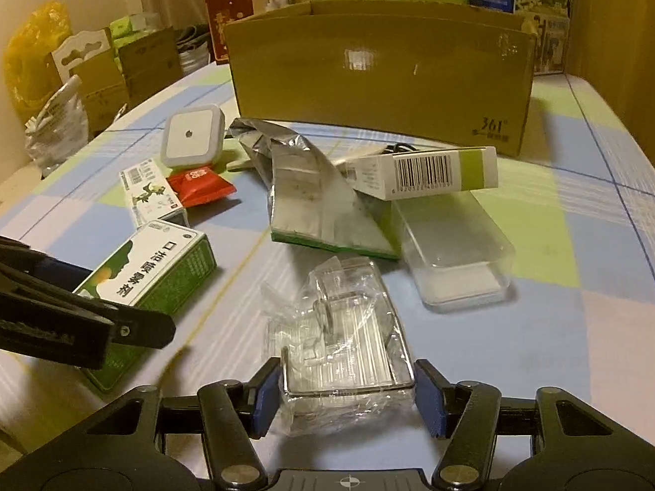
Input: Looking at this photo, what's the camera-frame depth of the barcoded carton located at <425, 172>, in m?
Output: About 0.194 metres.
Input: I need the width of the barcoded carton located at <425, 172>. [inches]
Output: About 1.0 inches.
